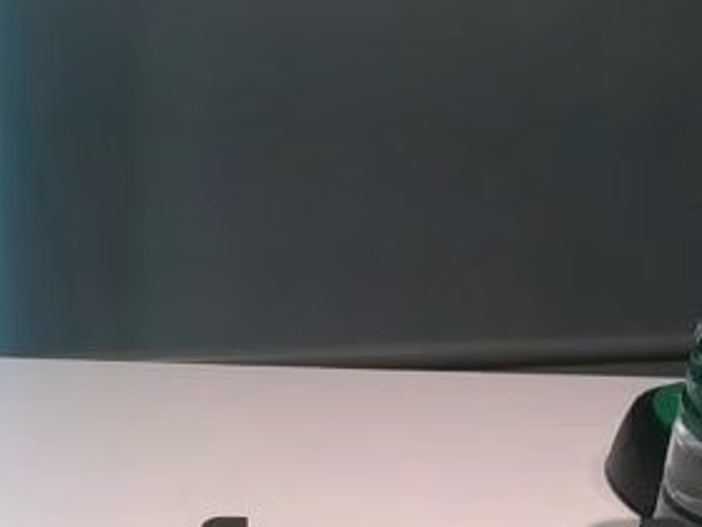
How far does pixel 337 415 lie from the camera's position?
42.7 cm

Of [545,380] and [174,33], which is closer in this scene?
[545,380]

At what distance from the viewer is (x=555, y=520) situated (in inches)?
14.37

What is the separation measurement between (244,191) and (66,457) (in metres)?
0.57

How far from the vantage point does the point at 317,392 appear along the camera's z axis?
1.466ft

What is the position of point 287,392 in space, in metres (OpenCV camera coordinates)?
(-0.028, 0.058, 0.444)

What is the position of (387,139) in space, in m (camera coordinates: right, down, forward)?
(0.035, -0.117, 0.935)

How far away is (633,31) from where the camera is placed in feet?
3.10

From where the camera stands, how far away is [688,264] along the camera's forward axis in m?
1.06

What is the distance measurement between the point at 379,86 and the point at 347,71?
0.04 metres

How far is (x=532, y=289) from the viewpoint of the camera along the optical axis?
40.51 inches

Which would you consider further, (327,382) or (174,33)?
(174,33)

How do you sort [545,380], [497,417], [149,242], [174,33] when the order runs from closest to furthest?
[497,417] → [545,380] → [174,33] → [149,242]

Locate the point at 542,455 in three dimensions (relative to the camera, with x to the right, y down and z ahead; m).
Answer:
(0.081, 0.081, 0.410)

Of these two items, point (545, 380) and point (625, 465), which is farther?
point (545, 380)

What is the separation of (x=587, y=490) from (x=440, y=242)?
0.61m

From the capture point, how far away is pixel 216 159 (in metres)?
0.91

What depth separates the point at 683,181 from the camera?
102.0cm

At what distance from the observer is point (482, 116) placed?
946 millimetres

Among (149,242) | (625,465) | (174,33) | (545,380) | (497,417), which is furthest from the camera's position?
(149,242)

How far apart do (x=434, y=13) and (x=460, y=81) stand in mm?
68

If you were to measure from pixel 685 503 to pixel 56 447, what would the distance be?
23.3 centimetres

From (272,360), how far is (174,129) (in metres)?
0.26
